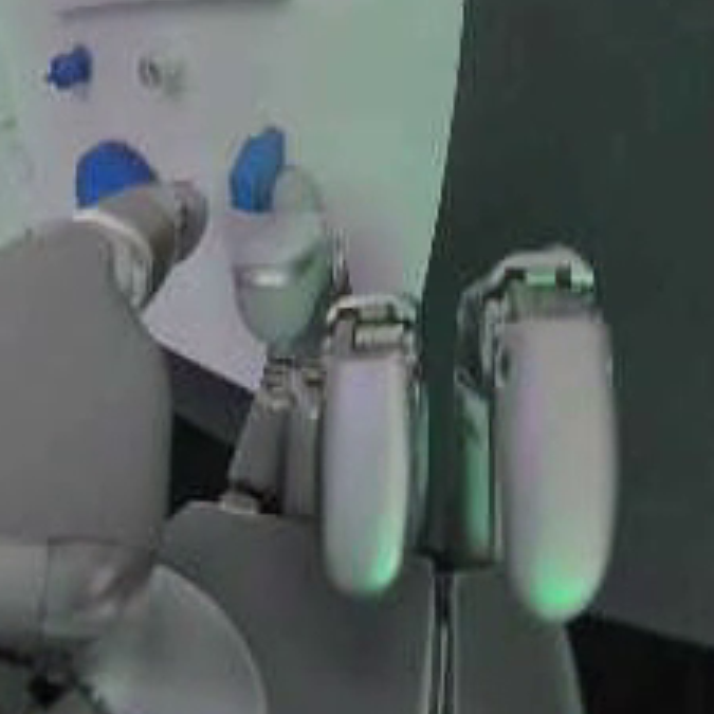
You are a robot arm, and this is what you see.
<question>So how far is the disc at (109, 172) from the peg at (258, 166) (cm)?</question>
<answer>about 8.3 cm</answer>
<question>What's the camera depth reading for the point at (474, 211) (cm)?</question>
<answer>about 15.1 cm</answer>
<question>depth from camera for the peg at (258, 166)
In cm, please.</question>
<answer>about 13.9 cm</answer>
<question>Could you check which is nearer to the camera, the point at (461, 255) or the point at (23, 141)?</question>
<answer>the point at (461, 255)</answer>
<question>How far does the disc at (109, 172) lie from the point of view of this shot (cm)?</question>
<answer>about 16.5 cm</answer>
